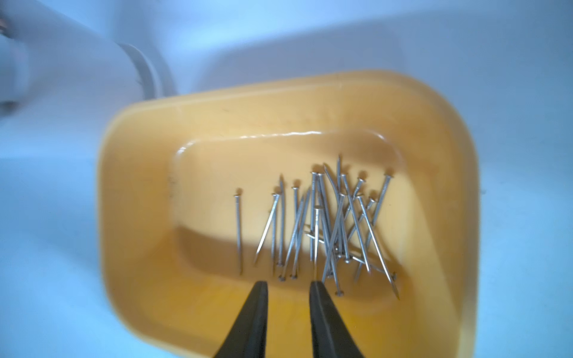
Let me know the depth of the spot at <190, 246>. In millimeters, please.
I'd say 212 millimeters.

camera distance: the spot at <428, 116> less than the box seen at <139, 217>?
yep

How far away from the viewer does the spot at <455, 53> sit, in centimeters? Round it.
That's 14 centimeters.

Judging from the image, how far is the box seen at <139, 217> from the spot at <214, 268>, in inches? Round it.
It comes to 3 inches.

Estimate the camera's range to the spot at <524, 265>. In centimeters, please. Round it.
It's 13 centimeters away.

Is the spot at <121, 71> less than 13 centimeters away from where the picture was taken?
nope

